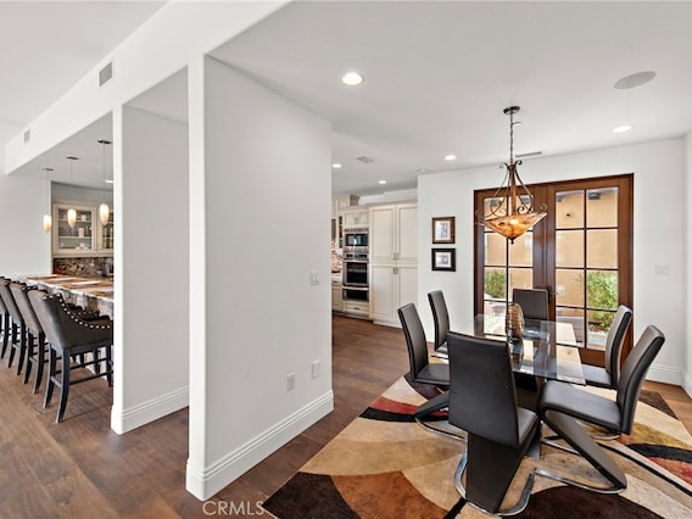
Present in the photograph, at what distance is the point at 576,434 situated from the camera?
2.11 m

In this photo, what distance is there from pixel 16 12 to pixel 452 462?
13.6 feet

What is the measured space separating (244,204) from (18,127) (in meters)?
4.26

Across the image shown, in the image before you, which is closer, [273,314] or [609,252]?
[273,314]

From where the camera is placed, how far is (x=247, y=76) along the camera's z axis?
215cm

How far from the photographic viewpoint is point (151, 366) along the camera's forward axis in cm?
269

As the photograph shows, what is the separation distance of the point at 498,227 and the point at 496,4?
1653 mm

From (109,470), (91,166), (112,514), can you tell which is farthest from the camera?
(91,166)

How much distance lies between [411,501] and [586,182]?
4.00 metres

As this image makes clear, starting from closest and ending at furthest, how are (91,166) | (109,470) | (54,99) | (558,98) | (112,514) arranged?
1. (112,514)
2. (109,470)
3. (558,98)
4. (54,99)
5. (91,166)

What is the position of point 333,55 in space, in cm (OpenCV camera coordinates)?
(-7, -119, 194)

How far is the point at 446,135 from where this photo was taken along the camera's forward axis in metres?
3.36

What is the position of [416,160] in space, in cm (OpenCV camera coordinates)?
(91, -128, 428)

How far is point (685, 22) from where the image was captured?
1670 mm

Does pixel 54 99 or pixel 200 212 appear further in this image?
pixel 54 99

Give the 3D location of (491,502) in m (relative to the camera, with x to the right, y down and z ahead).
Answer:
(0.79, 1.32, 1.79)

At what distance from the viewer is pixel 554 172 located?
4093mm

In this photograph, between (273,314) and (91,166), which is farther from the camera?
(91,166)

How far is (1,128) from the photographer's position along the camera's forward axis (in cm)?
427

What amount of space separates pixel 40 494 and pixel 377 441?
2.04m

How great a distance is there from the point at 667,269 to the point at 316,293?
12.2 ft

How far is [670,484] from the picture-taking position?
1.98 metres

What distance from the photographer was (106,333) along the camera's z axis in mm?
3011
